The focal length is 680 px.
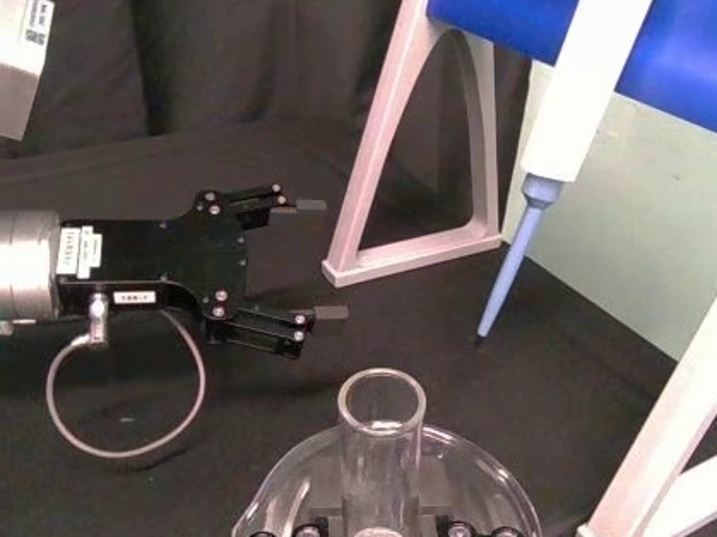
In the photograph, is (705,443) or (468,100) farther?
(468,100)

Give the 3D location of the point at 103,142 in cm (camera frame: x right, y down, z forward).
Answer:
(-28.5, -14.1, 73.8)

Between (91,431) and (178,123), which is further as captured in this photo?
(178,123)

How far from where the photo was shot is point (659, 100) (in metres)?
0.31

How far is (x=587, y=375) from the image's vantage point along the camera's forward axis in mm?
468

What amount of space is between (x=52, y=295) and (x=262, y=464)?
150 millimetres

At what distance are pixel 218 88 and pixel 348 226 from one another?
358mm

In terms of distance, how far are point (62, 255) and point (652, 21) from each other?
0.30 m

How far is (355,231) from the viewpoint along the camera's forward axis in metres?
0.52

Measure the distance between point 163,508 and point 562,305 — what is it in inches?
13.19

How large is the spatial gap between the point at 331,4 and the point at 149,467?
584mm

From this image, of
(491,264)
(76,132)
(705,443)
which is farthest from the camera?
(76,132)

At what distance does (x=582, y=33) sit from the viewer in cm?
30.6

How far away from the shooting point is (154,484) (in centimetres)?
36.5

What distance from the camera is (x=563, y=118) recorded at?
32.2 centimetres

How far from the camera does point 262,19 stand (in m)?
0.76

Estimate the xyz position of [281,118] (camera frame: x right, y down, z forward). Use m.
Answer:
(-0.096, -0.186, 0.831)

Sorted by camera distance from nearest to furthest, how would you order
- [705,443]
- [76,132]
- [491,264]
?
[705,443]
[491,264]
[76,132]

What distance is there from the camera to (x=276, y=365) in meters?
0.45

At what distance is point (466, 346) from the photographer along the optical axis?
48.6 cm

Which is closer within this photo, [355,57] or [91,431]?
[91,431]

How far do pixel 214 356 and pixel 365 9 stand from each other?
0.50m

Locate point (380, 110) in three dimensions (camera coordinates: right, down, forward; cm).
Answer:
(1.5, -11.2, 47.9)
